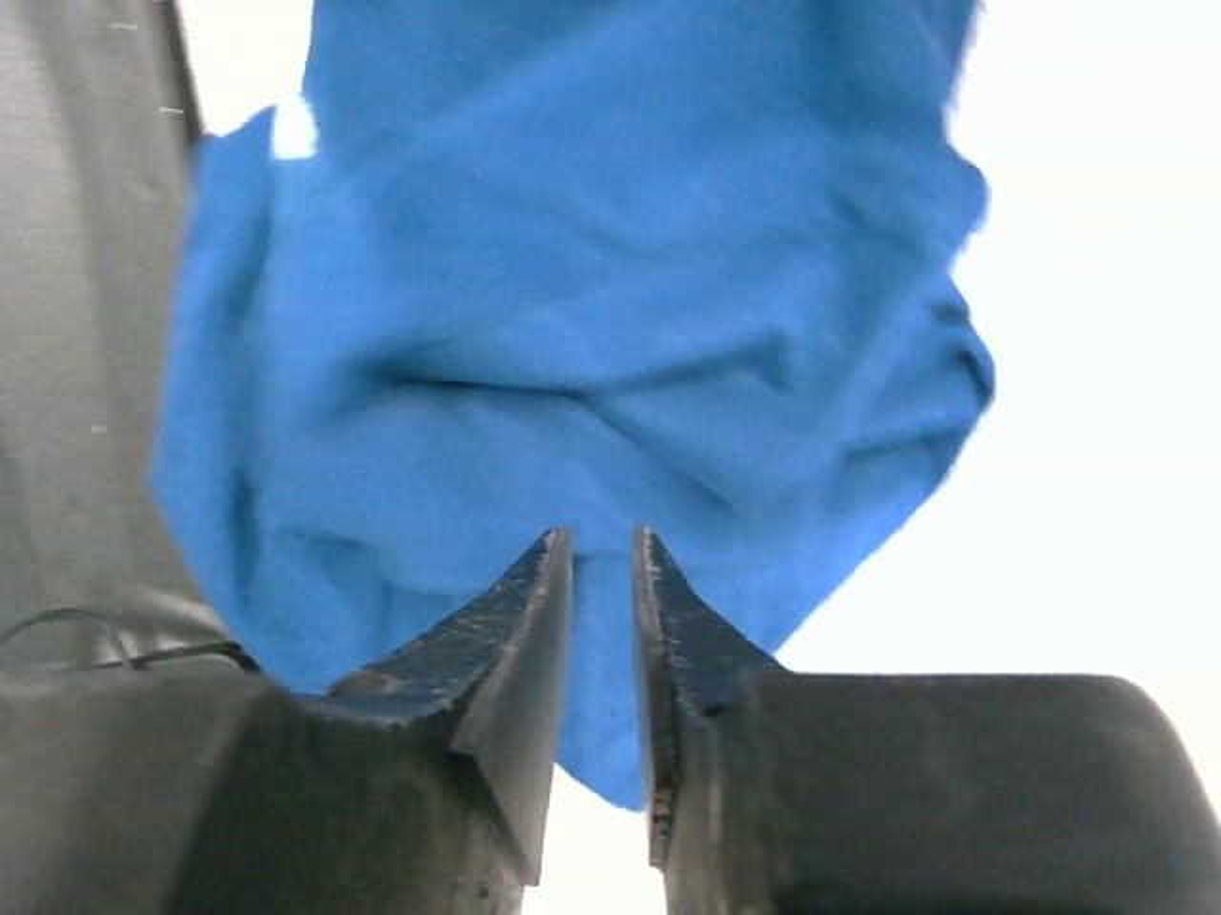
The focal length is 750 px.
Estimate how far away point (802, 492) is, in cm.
21.4
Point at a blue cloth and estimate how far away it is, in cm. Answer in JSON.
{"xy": [586, 265], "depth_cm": 17.3}
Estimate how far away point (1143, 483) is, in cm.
27.2
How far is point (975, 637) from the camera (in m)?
0.274
